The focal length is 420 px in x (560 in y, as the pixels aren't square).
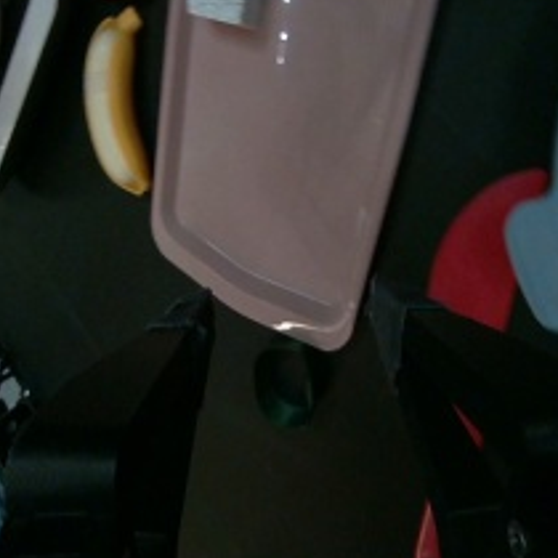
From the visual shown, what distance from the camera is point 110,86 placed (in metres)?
0.268

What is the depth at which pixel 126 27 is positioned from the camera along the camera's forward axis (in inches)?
10.32

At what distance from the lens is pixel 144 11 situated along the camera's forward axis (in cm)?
26.4

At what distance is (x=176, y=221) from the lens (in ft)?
0.947

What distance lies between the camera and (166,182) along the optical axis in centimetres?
28.0

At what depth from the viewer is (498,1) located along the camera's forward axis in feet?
0.598

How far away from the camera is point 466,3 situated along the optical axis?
187mm
